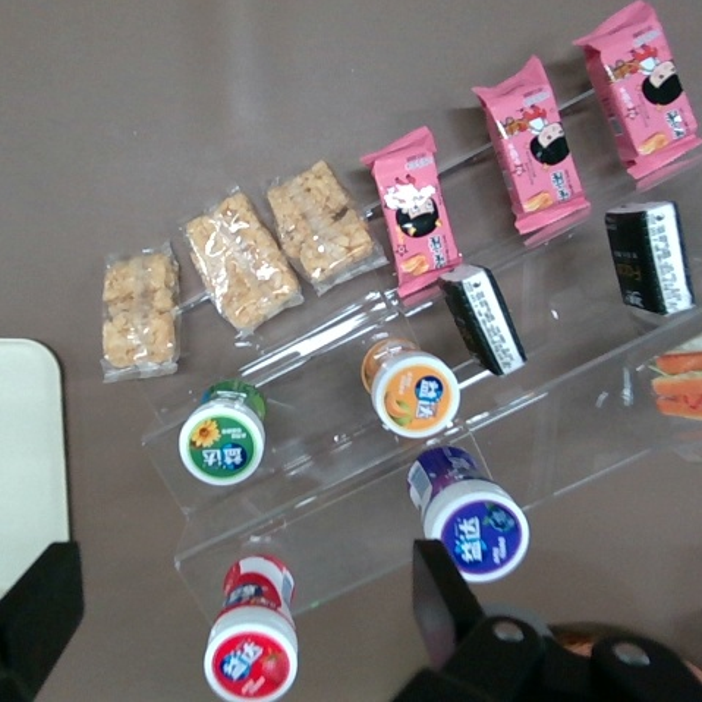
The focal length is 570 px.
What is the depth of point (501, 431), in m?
0.536
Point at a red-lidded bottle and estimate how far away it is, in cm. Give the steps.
Position in the image: (251, 644)
Edges: (211, 627), (295, 627)
Size in pixels = 295 - 211 = 84 px
Physical size ~ 5.0 cm
Distance = focal length * physical size / size in pixels = 570 * 5.0 / 84 = 33.9 cm
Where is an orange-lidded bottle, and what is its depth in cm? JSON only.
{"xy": [414, 393], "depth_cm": 36.0}
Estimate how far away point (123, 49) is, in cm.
48.7
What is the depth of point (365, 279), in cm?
51.4
